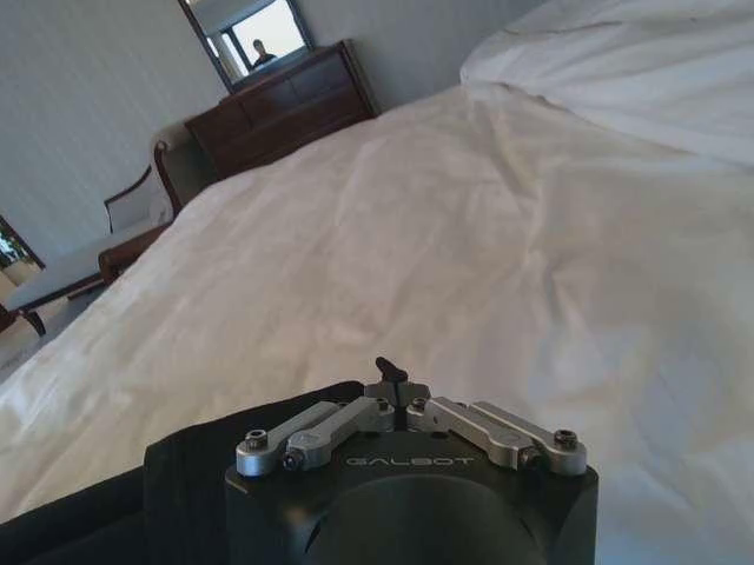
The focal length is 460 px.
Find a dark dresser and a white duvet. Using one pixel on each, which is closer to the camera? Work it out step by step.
Dark dresser: at (315, 97), depth ~ 289.9 cm
White duvet: at (550, 264), depth ~ 39.4 cm
Comparison: 39.4 < 289.9
Closer: white duvet
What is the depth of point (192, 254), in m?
0.938
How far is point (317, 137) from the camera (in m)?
3.010
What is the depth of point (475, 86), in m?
1.180
